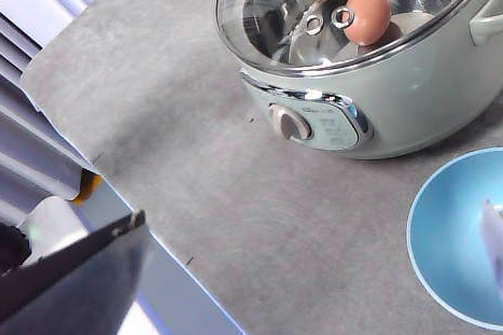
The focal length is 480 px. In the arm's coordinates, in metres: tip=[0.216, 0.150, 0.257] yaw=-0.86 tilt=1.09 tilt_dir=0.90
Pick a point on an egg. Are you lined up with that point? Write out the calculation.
Egg: pixel (368, 15)
Where the gripper would land if lowered vertically: below the image
Offset right in the image: about -0.008 m
Offset up in the image: about 0.275 m
Image right, in the arm's axes = (cos(yaw), sin(yaw)) = (cos(-0.86), sin(-0.86)) = (0.652, -0.758)
Image up, in the arm's axes = (-sin(yaw), cos(yaw)) = (0.758, 0.652)
Move = offset right * image right + offset up * image up = -0.008 * (0.652, -0.758) + 0.275 * (0.758, 0.652) = (0.203, 0.185) m
Target = tip + move = (0.216, 0.150) + (0.203, 0.185) = (0.419, 0.335) m
Distance to move = sqrt(0.203^2 + 0.185^2) = 0.275 m
Lined up (within 0.02 m)? 0.275 >= 0.02, so no
